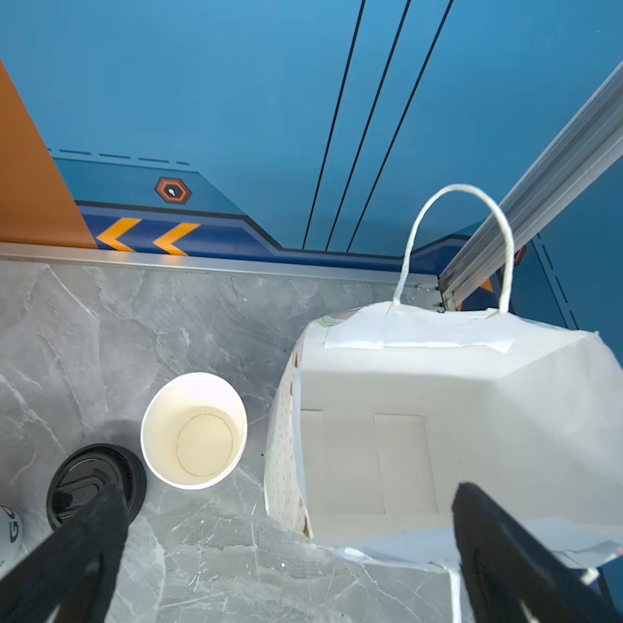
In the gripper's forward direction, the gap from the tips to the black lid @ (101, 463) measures 193 mm.
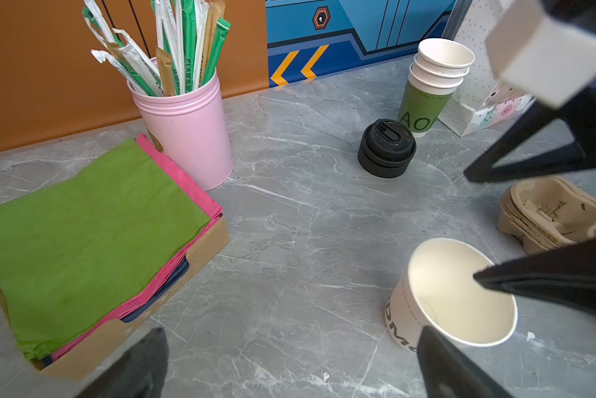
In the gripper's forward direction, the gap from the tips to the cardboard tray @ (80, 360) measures 96 mm.
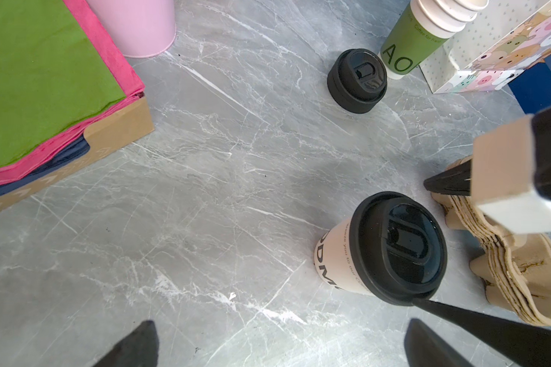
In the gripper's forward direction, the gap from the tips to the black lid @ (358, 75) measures 342 mm.
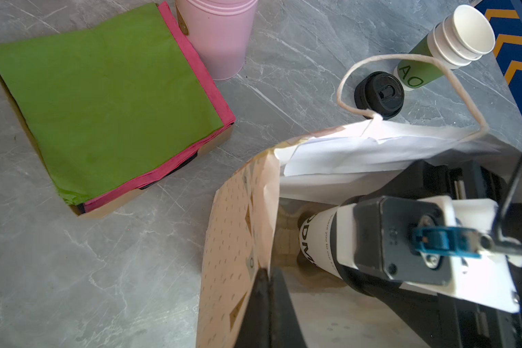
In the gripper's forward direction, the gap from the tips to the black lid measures 364 mm.
